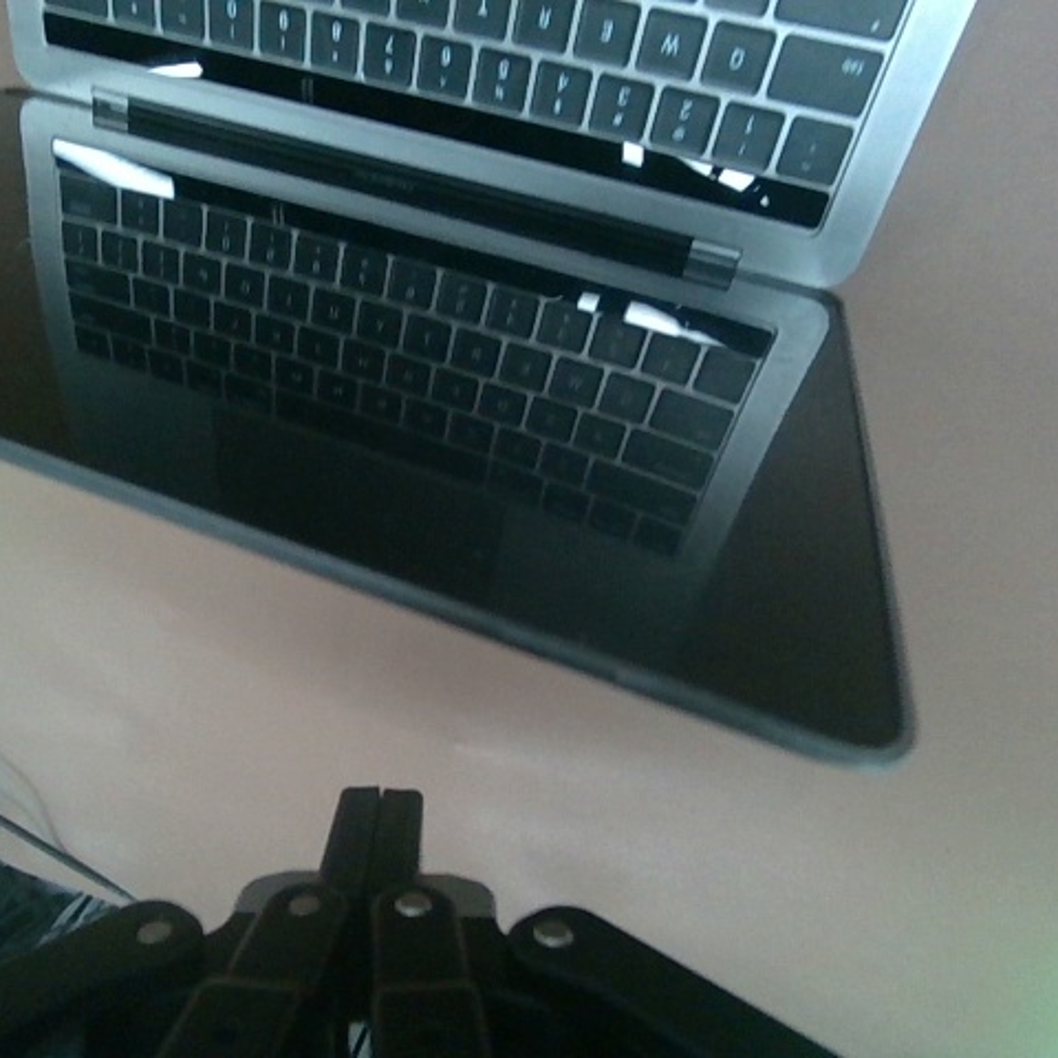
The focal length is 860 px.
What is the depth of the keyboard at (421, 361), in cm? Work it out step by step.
Actual size ~ 15.5 cm
Endpoints: (64, 264), (723, 443)
Size in the image = sqrt((723 - 64)**2 + (443 - 264)**2) = 683 px
Distance = focal length * actual size / size in the image = 860 * 15.5 / 683 = 19.5 cm
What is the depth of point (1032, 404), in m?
0.26
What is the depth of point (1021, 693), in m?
0.31
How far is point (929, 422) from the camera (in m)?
0.28
